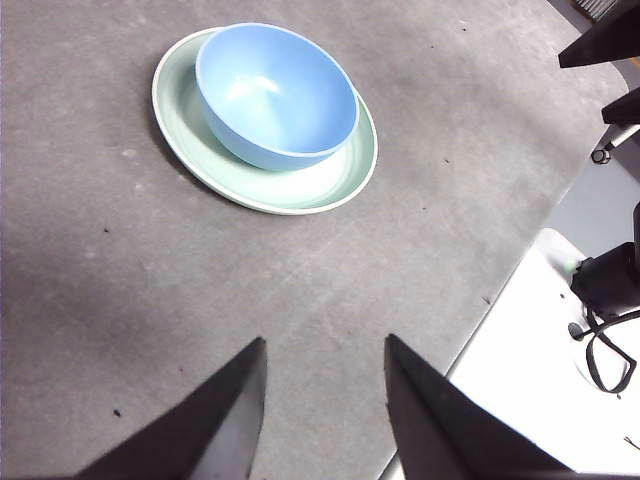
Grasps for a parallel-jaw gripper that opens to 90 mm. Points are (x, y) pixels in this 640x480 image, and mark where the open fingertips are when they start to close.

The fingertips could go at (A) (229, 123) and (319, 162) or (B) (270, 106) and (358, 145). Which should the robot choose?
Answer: B

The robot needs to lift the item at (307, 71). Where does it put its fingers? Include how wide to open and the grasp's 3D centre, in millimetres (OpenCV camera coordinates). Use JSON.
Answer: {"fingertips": [[276, 115], [353, 153]], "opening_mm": 75, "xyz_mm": [-10, -94, 402]}

